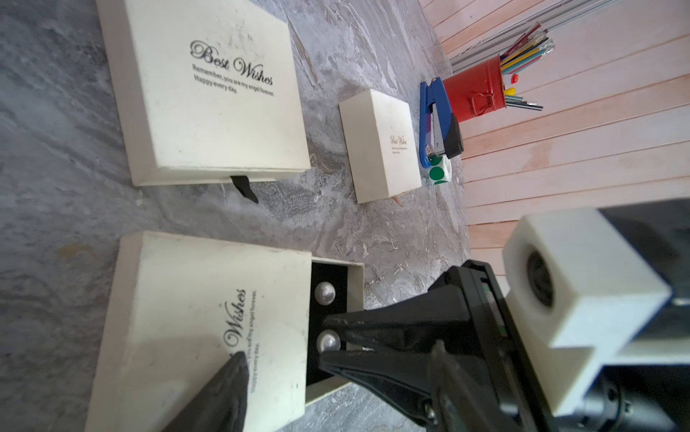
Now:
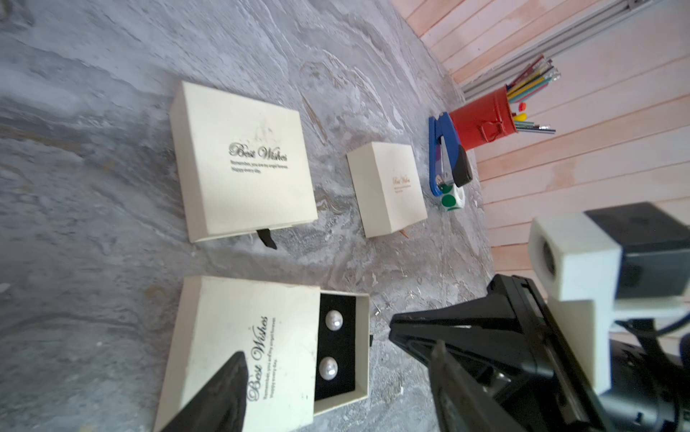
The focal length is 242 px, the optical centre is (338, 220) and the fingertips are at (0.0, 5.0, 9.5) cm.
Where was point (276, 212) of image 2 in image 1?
[257, 152]
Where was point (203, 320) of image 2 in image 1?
[150, 293]
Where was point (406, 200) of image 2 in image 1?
[403, 163]
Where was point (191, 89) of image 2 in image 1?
out of view
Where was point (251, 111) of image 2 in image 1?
[223, 3]
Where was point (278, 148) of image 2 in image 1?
[261, 66]
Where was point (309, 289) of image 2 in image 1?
[299, 255]
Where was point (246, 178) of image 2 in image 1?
[216, 95]
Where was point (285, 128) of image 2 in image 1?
[270, 41]
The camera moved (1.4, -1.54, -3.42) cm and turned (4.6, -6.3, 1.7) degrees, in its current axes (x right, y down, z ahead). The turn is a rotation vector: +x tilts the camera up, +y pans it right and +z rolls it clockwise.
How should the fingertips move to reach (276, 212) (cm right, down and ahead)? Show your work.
Same point in image 1: (257, 152)
Lens distortion: small, but non-square pixels can throw off triangulation
Estimated depth ≈ 15.5 cm
Right of the camera = (x - centre x) · depth / focal length = (276 - 338) · 15.5 / 242 = -4.0 cm
Down from the camera = (y - centre y) · depth / focal length = (212 - 220) · 15.5 / 242 = -0.5 cm
From the fingertips = (right, down, depth) - fingertips = (-4.0, -0.5, 15.5) - (0.0, 5.0, 9.5) = (-4.0, -5.5, 6.0) cm
Between the fingers? no
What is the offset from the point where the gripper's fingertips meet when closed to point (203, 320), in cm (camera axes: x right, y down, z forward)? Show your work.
Same point in image 1: (150, 293)
Lens distortion: small
Without the rotation = (150, 293) rotated by (-4.6, 6.3, -1.7) degrees = (187, 313)
Disparity in x = 187 - 203 = -16 px
Pixels from centre = 187 - 338 = -151 px
Depth = (focal length · move right - pixels from centre · move ahead) / disparity = (242 · 1.4 - (-151) · (-3.42)) / (-16) = (338.8 - 516.42) / (-16) = -177.62 / (-16) = 11.1 cm
Right of the camera ≈ -6.2 cm
Down from the camera ≈ 4.3 cm
From the fingertips = (right, down, depth) - fingertips = (-6.2, 4.3, 11.1) - (0.0, 5.0, 9.5) = (-6.2, -0.7, 1.6) cm
Between the fingers? no
